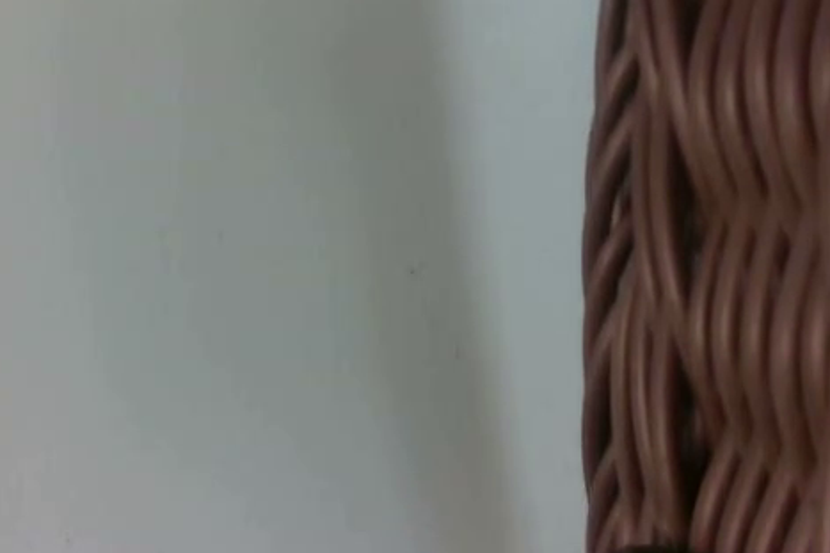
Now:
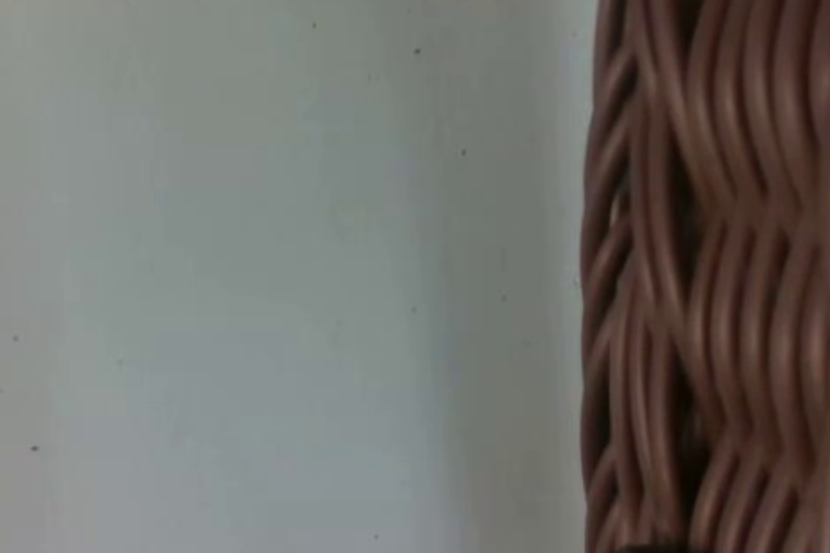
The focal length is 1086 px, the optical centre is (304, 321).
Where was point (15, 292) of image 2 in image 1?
[77, 503]
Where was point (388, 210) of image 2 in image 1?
[405, 414]
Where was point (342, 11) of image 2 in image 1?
[357, 244]
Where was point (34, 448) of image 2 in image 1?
out of view
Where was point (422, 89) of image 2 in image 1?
[429, 306]
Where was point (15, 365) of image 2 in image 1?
out of view
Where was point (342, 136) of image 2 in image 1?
[361, 350]
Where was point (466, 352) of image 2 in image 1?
[483, 542]
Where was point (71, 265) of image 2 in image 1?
[127, 476]
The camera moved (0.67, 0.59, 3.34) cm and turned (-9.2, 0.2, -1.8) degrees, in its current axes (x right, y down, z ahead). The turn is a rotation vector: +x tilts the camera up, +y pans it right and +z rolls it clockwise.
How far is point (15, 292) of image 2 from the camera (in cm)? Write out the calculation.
In image 1: (77, 503)
Lens distortion: small
Corrected for the turn = (77, 503) rotated by (9.2, -0.2, 1.8) degrees = (73, 320)
Parallax in x = 73 - 15 = 58 px
Pixels from centre = 73 - 304 = -231 px
Depth = (focal length * move right - pixels from centre * move ahead) / parallax = (1086 * 0.67 - (-231) * 3.34) / 58 = (727.62 - (-771.54)) / 58 = 1499.16 / 58 = 25.8 cm
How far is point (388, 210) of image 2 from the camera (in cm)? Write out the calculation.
In image 1: (405, 414)
Lens distortion: small
Corrected for the turn = (405, 414) rotated by (9.2, -0.2, 1.8) degrees = (401, 242)
Parallax in y = 242 - 210 = 32 px
Pixels from centre = 242 - 321 = -79 px
Depth = (focal length * move down - pixels from centre * move ahead) / parallax = (1086 * 0.59 - (-79) * 3.34) / 32 = (640.74 - (-263.86)) / 32 = 904.6 / 32 = 28.3 cm
